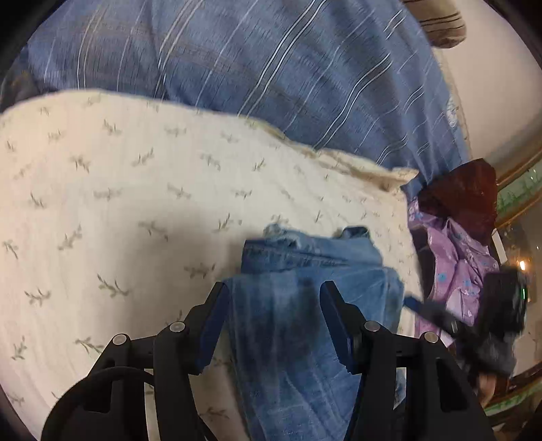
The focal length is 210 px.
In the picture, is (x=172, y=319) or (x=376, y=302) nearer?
(x=172, y=319)

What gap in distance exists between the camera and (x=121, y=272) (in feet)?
0.396

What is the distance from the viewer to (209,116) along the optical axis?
249mm

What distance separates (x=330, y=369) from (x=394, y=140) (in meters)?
0.467

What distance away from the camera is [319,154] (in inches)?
15.04

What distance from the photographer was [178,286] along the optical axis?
14.3cm

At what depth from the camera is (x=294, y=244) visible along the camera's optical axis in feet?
0.475

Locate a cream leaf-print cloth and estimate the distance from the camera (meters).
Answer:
(118,210), 0.138 meters

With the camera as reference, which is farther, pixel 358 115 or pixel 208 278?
pixel 358 115

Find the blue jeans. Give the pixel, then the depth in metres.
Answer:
(305, 306), 0.127 metres

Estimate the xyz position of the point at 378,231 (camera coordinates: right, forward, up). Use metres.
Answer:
(0.222, 0.395, -0.020)

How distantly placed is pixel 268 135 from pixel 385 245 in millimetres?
311

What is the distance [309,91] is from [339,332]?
34.9cm

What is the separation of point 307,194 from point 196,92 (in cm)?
22.7

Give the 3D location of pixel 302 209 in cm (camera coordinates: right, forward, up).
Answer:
(4.3, 28.0, 1.4)

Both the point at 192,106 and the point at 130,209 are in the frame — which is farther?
the point at 192,106

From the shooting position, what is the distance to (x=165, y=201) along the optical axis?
0.170 metres

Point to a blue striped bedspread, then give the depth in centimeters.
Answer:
(271, 67), 25.8 centimeters

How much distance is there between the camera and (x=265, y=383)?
0.100 metres

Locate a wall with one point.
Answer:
(503, 84)

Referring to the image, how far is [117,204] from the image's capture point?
0.459ft
